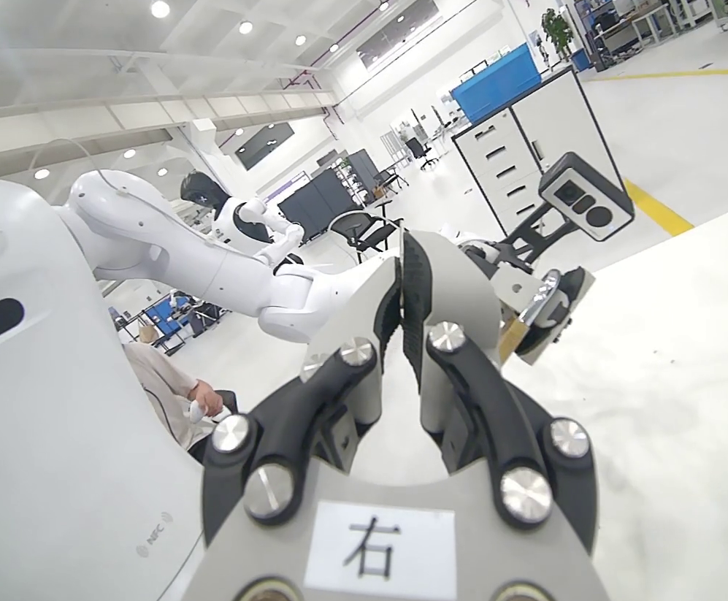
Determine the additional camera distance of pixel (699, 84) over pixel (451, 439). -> 253 cm.
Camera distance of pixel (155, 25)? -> 341 cm.
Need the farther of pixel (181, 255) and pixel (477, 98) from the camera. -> Pixel (477, 98).
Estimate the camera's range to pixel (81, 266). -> 36 cm.
